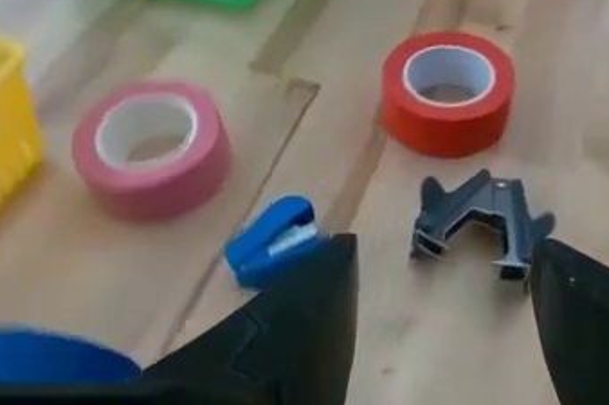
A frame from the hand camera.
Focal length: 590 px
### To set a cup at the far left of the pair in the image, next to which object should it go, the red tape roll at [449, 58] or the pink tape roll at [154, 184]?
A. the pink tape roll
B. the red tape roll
A

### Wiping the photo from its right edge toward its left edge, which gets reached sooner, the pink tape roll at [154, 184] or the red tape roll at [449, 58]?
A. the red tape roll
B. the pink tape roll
A

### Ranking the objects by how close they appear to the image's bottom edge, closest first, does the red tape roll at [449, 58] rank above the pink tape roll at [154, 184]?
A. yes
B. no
B

